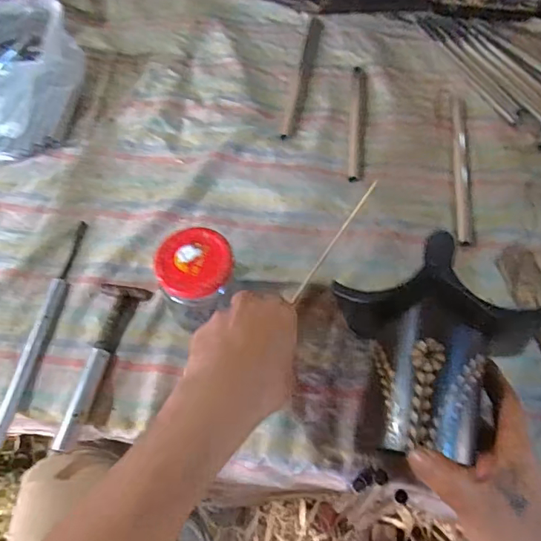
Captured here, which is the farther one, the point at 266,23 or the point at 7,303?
the point at 266,23

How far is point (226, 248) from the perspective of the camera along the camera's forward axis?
40.9 centimetres

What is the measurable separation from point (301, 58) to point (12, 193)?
39.3 centimetres

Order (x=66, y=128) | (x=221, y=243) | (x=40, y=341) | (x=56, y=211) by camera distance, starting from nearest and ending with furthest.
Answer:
1. (x=221, y=243)
2. (x=40, y=341)
3. (x=56, y=211)
4. (x=66, y=128)

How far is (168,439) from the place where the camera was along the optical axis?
0.988ft

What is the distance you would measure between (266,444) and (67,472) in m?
0.19

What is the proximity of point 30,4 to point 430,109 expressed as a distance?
0.48 meters

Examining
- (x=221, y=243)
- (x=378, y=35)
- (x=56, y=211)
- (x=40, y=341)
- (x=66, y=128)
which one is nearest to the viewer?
(x=221, y=243)

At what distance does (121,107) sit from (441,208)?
401mm

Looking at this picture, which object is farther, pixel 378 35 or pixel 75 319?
pixel 378 35

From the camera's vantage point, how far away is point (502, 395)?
0.36m

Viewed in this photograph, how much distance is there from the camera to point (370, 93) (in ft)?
2.03

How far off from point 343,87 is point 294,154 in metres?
0.13

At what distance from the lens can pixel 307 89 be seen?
62.7 centimetres

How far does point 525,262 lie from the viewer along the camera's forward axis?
1.587ft

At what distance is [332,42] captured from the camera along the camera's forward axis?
0.66m

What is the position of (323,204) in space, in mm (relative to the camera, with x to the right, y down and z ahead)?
(57, -71, 533)

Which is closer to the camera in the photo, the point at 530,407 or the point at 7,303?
the point at 530,407

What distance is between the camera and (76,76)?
2.000 feet

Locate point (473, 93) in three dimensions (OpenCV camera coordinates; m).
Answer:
(0.245, -0.214, 0.602)

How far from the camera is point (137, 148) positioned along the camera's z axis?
1.916ft

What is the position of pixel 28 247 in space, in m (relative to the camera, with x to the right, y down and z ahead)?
(-0.255, -0.024, 0.524)

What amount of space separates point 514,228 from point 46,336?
1.541 ft
